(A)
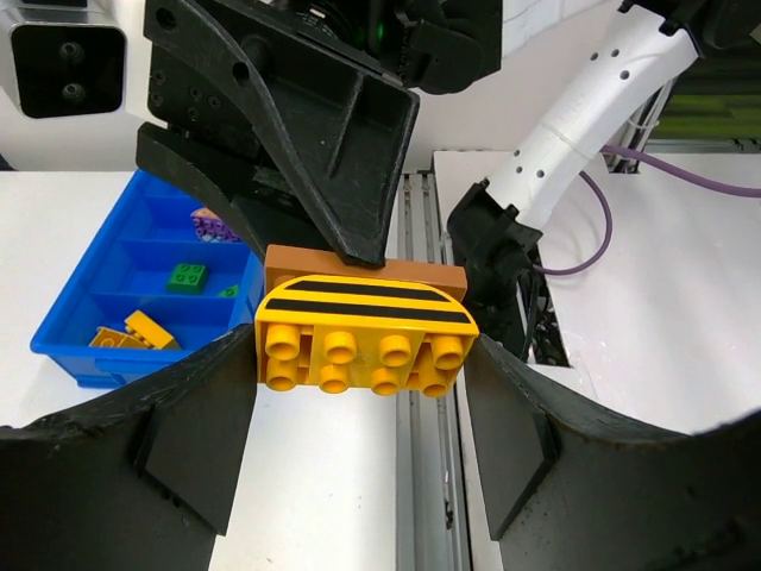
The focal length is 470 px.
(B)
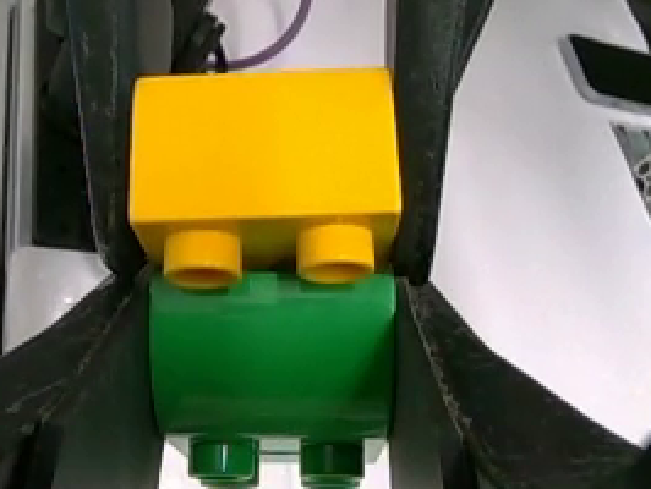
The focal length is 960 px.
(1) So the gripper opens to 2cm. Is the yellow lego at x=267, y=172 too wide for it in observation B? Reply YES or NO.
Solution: YES
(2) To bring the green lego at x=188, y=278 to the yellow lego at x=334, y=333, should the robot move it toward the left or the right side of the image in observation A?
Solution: right
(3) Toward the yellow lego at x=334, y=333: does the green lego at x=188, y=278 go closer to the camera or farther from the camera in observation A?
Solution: closer
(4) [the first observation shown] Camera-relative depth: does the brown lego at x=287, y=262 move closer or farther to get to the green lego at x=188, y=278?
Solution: farther
